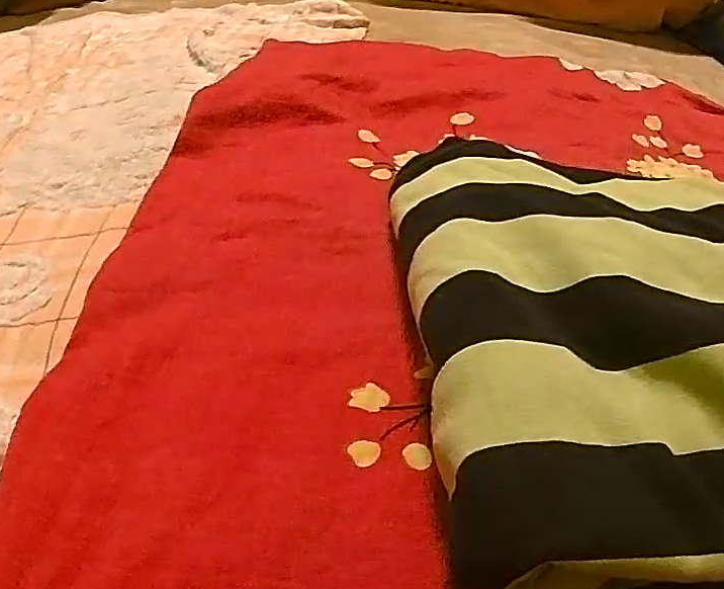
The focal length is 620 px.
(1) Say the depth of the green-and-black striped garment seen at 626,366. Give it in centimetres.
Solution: About 22.4cm.
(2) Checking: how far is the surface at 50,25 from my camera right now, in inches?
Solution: 31.6in or so.
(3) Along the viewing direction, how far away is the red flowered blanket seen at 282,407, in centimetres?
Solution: I'd say 25.9cm.
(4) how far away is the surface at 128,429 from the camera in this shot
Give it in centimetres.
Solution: 24.7cm or so.
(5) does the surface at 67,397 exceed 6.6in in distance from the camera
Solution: Yep
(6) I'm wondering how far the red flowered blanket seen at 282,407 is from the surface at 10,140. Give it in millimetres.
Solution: The distance is about 418mm.
